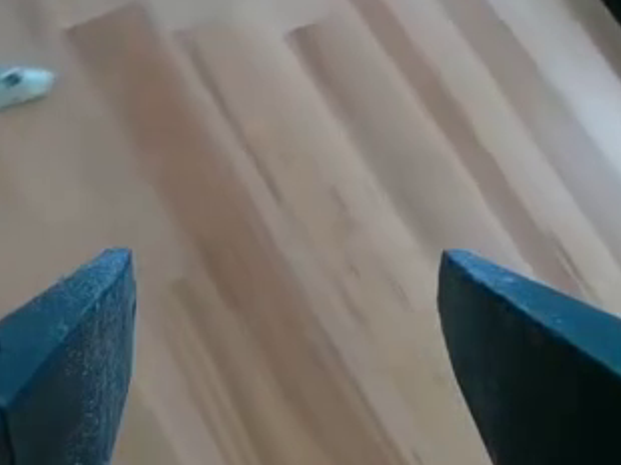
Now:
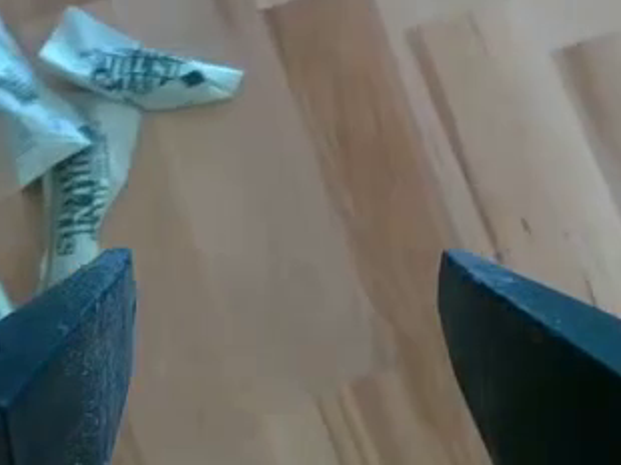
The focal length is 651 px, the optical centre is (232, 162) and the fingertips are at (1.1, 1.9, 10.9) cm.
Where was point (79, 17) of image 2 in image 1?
out of view
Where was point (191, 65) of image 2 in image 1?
[11, 70]
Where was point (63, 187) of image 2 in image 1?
out of view
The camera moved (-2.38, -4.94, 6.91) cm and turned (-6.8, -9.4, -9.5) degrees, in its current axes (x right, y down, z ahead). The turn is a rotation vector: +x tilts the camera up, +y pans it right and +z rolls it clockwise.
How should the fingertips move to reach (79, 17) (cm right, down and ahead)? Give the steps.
Match in image 1: out of view, so can't triangulate
Depth ≈ 20.2 cm
Right of the camera = (x - centre x) × depth / focal length = (79 - 232) × 20.2 / 651 = -4.7 cm
Down from the camera = (y - centre y) × depth / focal length = (17 - 162) × 20.2 / 651 = -4.5 cm
Offset = (right, down, depth) - fingertips = (-4.7, -4.5, 20.2) - (1.1, 1.9, 10.9) = (-5.8, -6.4, 9.3) cm
Between the fingers? no
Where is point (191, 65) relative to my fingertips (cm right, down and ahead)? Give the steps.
Match in image 1: (11, 70)
Lens distortion: small
With the camera's turn undone = (11, 70) rotated by (6.8, 9.4, 9.5) degrees = (144, -32)
Shift in y = -32 - 65 = -97 px
Pixels from centre = -32 - 162 = -194 px
Depth = (focal length × move down - pixels from centre × move ahead) / shift = (651 × (-4.94) - (-194) × 6.91) / (-97) = (-3215.94 - (-1340.54)) / (-97) = -1875.4 / (-97) = 19.3 cm
Right of the camera = (x - centre x) × depth / focal length = (191 - 232) × 19.3 / 651 = -1.2 cm
Down from the camera = (y - centre y) × depth / focal length = (65 - 162) × 19.3 / 651 = -2.9 cm
Offset = (right, down, depth) - fingertips = (-1.2, -2.9, 19.3) - (1.1, 1.9, 10.9) = (-2.3, -4.8, 8.4) cm
Between the fingers? no
